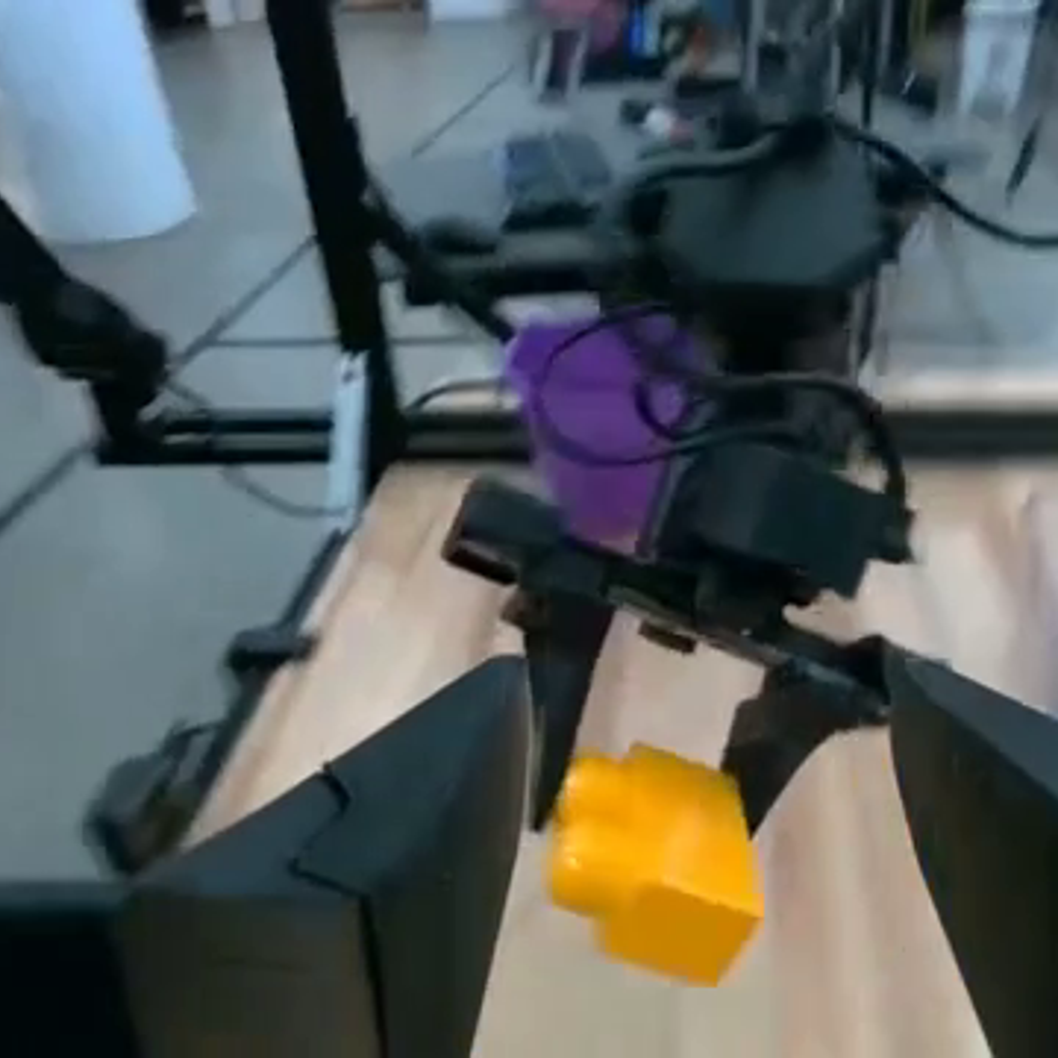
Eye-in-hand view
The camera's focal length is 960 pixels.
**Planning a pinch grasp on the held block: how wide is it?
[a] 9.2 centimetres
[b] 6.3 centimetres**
[b] 6.3 centimetres

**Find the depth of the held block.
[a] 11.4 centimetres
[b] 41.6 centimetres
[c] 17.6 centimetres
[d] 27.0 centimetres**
[d] 27.0 centimetres

